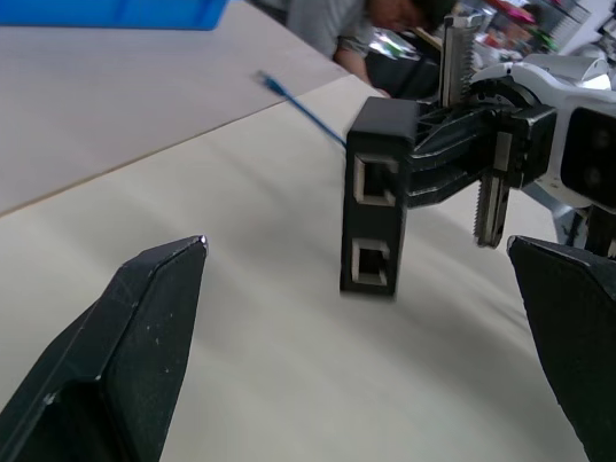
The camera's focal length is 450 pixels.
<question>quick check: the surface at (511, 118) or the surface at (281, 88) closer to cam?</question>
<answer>surface at (511, 118)</answer>
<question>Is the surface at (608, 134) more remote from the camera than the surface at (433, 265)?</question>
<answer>no</answer>
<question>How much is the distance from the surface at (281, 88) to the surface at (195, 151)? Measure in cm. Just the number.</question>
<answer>20.9</answer>
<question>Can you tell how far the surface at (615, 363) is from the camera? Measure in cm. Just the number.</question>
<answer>6.7</answer>
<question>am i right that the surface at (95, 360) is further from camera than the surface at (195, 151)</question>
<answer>no</answer>
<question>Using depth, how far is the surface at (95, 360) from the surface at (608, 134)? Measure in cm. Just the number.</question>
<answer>19.3</answer>
